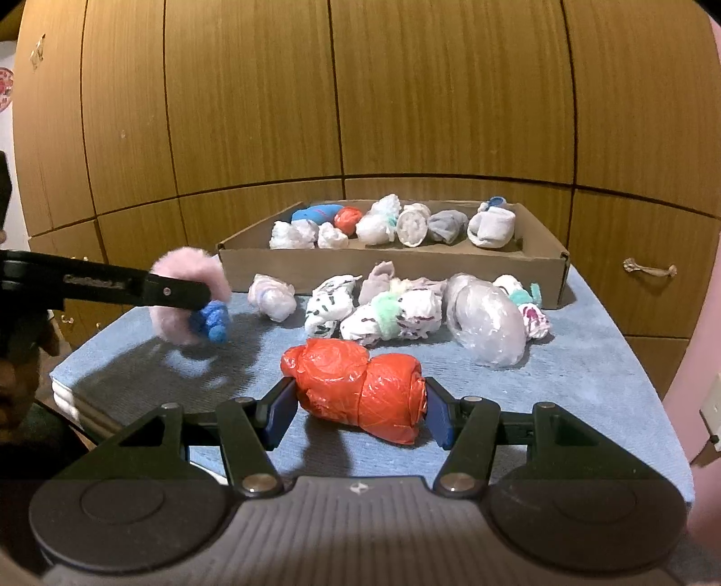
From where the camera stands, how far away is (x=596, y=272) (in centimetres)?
37.1

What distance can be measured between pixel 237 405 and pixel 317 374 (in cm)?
4.0

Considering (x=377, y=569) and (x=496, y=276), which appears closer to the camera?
(x=377, y=569)

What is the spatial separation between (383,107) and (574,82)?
0.840 ft

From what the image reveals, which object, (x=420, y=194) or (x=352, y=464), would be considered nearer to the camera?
(x=352, y=464)

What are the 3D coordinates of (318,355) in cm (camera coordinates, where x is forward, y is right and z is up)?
(12.9, -1.3, -2.4)

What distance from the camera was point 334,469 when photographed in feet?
0.440

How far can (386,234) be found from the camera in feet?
1.134

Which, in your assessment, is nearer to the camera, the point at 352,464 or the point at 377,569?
the point at 377,569

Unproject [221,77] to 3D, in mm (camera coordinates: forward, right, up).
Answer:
(357, -181, 305)

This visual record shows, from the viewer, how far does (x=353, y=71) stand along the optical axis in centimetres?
33.2

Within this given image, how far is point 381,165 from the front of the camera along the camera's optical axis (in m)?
0.388

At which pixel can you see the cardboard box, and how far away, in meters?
(361, 268), 0.233 meters

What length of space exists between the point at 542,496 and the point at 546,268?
19.6cm

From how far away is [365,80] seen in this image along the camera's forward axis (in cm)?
33.6

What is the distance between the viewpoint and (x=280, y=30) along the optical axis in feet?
1.028

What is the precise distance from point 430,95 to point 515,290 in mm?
271

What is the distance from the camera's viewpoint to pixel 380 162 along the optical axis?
0.386 m
